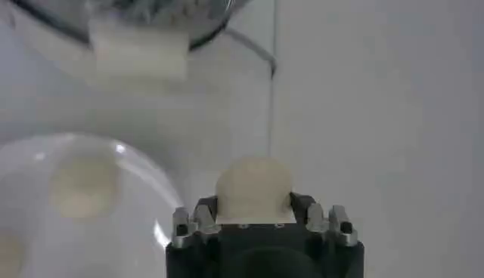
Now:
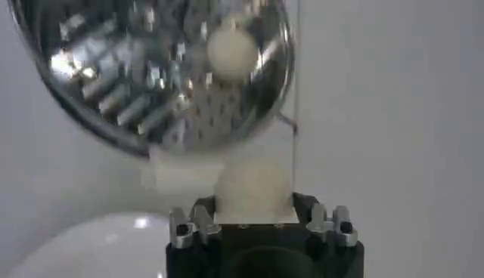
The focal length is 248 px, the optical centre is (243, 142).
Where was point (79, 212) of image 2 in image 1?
[17, 136]
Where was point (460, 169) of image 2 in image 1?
[431, 132]
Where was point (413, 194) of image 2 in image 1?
[386, 152]
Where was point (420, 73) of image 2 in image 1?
[399, 34]
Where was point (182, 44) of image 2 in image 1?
out of view
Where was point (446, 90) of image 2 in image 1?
[423, 54]
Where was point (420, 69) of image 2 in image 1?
[399, 31]
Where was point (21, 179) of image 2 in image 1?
out of view
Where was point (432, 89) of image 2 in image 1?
[409, 51]
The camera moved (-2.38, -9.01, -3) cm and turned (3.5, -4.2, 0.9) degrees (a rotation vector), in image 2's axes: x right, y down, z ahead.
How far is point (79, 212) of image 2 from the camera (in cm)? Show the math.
Match in image 1: (17, 136)
Lens distortion: small
Without the rotation = (17, 136) rotated by (-3.5, 4.2, -0.9) degrees = (48, 154)
Disparity in y = 154 - 212 = -58 px
Pixels from centre = 154 - 142 = 12 px
Depth = (focal length · move down - pixels from centre · move ahead) / disparity = (248 · (-9.01) - 12 · (-3)) / (-58) = (-2234.48 - (-36)) / (-58) = -2198.48 / (-58) = 37.9 cm
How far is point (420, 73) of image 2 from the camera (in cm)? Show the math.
Match in image 1: (399, 34)
Lens distortion: small
Without the rotation = (399, 34) rotated by (-3.5, 4.2, -0.9) degrees = (420, 44)
Disparity in y = 44 - 73 = -29 px
Pixels from centre = 44 - 142 = -98 px
Depth = (focal length · move down - pixels from centre · move ahead) / disparity = (248 · (-9.01) - (-98) · (-3)) / (-29) = (-2234.48 - 294) / (-29) = -2528.48 / (-29) = 87.2 cm
